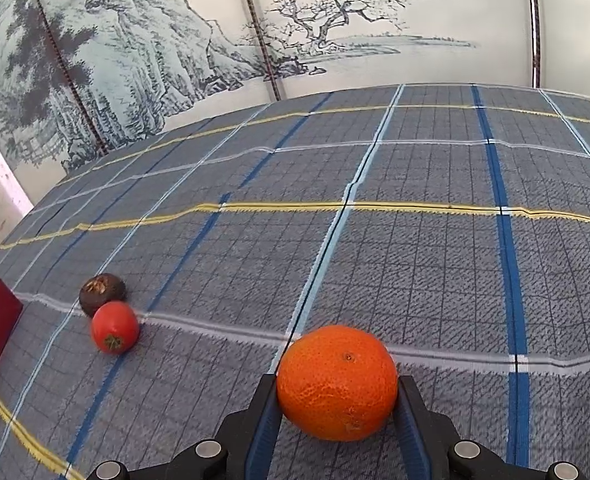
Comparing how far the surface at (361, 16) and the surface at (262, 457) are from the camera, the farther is the surface at (361, 16).
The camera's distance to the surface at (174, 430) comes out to 13.5 centimeters.
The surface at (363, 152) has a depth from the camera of 29.7 centimeters.
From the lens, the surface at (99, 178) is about 53.8 centimeters away.
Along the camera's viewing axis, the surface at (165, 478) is 6.0 centimeters out.
